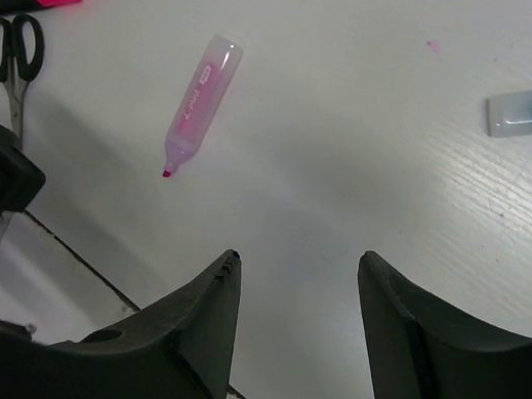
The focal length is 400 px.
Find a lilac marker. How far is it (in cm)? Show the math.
Position in the image: (222, 55)
Opposite edges: (165, 177), (229, 41)
Size in the image = √((229 - 165)² + (177 - 41)²) = 150 px
Actual size ≈ 10.3 cm
Distance from the camera = focal length · actual size / size in the image = 400 · 10.3 / 150 = 27.5 cm
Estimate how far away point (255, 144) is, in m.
0.270
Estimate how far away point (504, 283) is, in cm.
23.0
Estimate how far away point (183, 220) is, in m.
0.287
